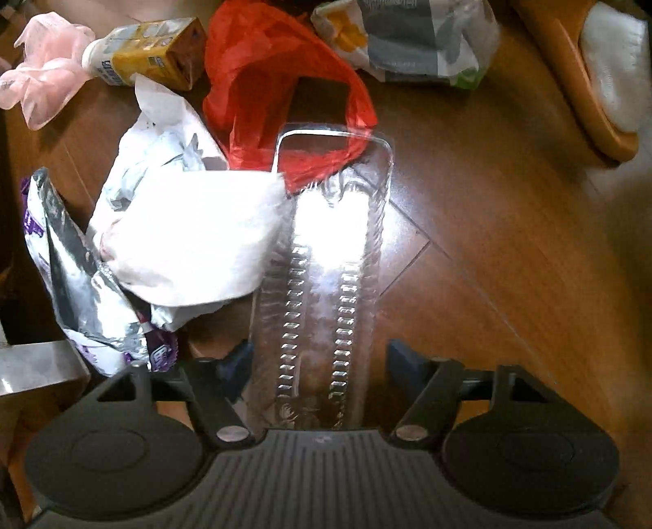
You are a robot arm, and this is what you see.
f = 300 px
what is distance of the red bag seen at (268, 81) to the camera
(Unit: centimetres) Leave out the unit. 13.8
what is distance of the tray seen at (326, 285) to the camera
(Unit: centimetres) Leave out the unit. 17.0
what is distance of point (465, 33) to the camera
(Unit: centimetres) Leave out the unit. 12.6
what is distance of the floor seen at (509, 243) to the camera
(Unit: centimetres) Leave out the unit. 16.5
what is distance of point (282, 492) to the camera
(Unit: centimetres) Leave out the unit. 4.2
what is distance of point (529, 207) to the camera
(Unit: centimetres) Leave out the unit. 16.6
